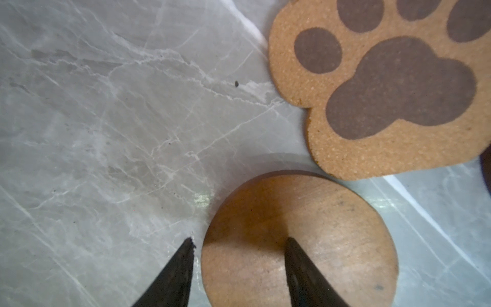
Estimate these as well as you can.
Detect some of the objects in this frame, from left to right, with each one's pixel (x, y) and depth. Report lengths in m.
1. round wooden board: [242, 259], 0.102 m
2. dark brown object: [317, 50], 0.088 m
3. cork paw coaster: [387, 87], 0.087 m
4. dark brown object: [401, 77], 0.085 m

